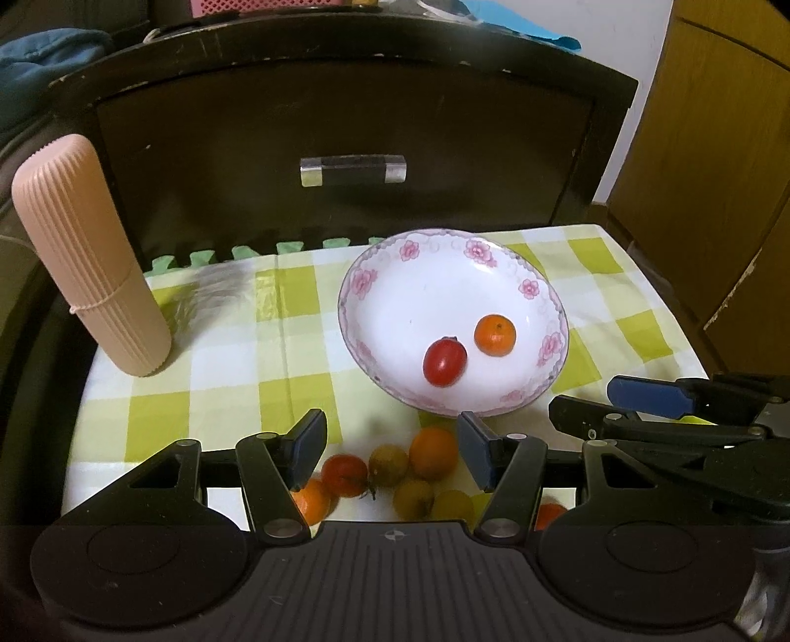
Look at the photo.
The true width of the small orange near (495, 335) is 3.2 cm.
Between the ribbed pink cylinder near (89, 257) and the red cherry tomato near (445, 361), the one that comes first in depth is the ribbed pink cylinder.
A grasp on the red cherry tomato near (445, 361) requires a jaw opening of about 3.5 cm.
